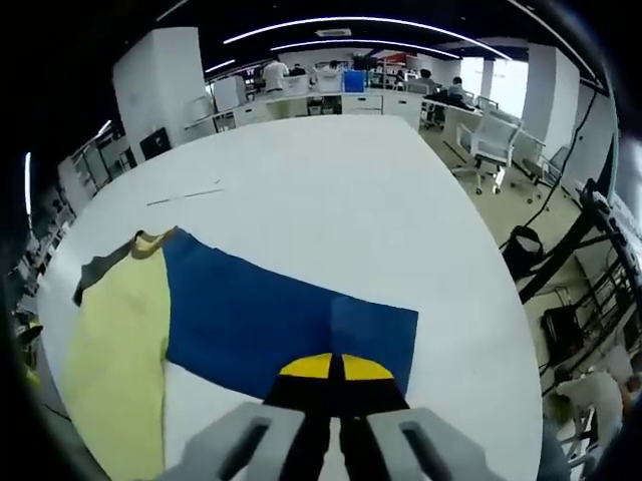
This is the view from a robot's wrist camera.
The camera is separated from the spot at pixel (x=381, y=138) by five hundred six millimetres.
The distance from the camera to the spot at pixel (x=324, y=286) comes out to two hundred ten millimetres.
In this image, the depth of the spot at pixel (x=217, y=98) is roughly one thousand five hundred sixty-three millimetres.
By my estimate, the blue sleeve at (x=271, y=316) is one hundred eighty-six millimetres from the camera.
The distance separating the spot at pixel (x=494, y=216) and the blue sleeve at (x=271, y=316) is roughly two thousand seventy-nine millimetres.
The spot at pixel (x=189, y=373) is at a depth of one hundred forty-eight millimetres.
